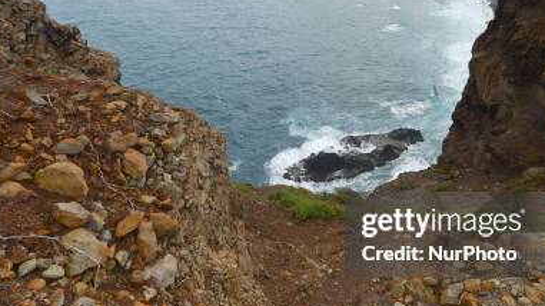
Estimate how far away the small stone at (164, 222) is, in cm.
615.6
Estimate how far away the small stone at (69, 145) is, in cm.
652.0
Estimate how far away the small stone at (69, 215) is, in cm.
550.4
